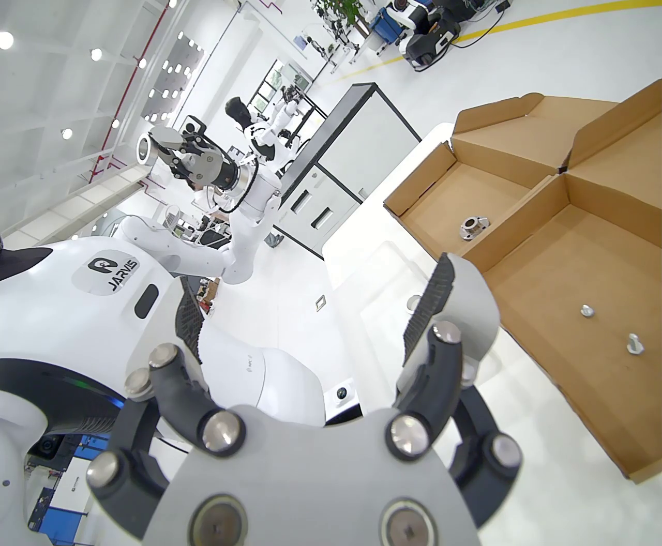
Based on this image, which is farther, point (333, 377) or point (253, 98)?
point (253, 98)

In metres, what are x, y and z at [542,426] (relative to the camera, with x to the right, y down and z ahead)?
(0.270, 0.199, 0.271)

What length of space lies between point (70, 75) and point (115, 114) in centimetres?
137.0

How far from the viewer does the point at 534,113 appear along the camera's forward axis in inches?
22.62

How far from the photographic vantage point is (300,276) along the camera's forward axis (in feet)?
9.075

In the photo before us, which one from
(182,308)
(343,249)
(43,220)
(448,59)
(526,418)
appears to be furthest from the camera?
(43,220)

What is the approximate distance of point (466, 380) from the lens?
73 mm

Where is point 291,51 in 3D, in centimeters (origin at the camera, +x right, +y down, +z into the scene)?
(-47.1, -370.0, 424.1)

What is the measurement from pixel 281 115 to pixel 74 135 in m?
4.797

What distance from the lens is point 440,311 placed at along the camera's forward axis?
8.1 cm

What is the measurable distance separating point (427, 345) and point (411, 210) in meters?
0.660

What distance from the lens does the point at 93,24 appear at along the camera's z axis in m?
3.110

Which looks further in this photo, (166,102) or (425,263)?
(166,102)

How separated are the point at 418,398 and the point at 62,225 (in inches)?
233.26

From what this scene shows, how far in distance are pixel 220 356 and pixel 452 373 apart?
0.472m

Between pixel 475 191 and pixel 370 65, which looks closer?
pixel 475 191

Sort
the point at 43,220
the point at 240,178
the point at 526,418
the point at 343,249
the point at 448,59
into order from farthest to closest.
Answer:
the point at 43,220 > the point at 448,59 > the point at 343,249 > the point at 240,178 > the point at 526,418

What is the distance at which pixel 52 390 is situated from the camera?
0.271 metres

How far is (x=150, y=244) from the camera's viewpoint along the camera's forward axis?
50.8 centimetres

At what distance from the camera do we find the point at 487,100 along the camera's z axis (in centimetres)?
180.4

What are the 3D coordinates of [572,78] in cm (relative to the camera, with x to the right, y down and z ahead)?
(151.2, -108.4, 128.3)

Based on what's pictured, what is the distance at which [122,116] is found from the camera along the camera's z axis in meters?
4.655

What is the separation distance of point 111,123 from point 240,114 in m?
4.890
